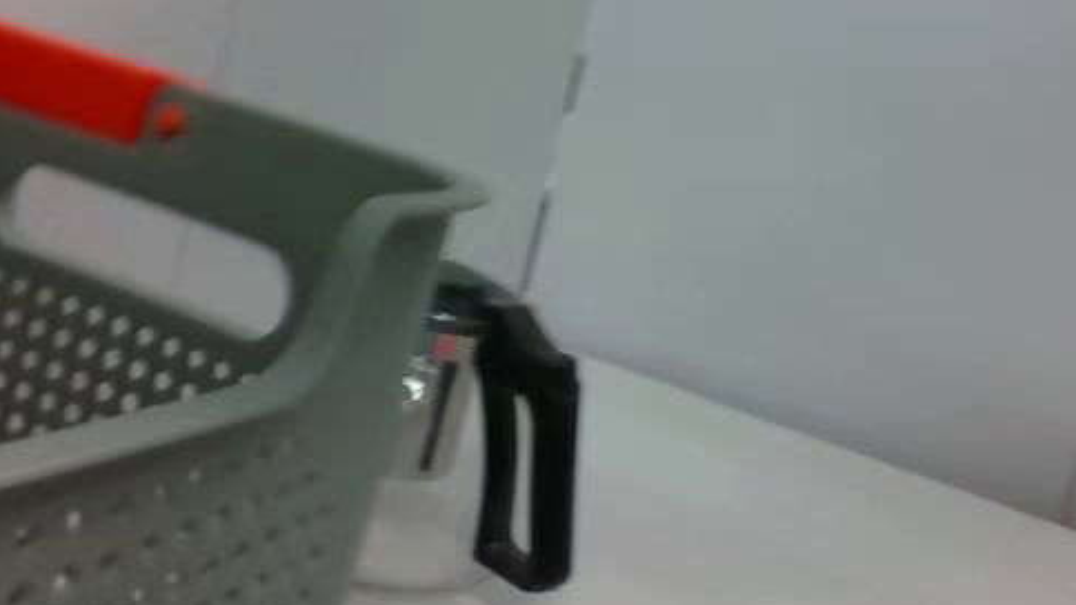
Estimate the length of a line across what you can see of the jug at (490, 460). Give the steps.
True size ≈ 12.2 cm
Edge pixels: (459, 588), (528, 309)
Size in pixels = sqrt((528 - 459)^2 + (588 - 309)^2) = 287 px
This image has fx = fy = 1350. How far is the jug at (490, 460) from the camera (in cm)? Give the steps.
Depth = focal length * true size / size in pixels = 1350 * 12.2 / 287 = 57.4 cm
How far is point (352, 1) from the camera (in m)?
0.700
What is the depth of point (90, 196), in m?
0.572
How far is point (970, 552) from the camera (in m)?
0.746
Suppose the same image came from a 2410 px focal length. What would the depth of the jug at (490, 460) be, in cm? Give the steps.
Depth = focal length * true size / size in pixels = 2410 * 12.2 / 287 = 102.4 cm
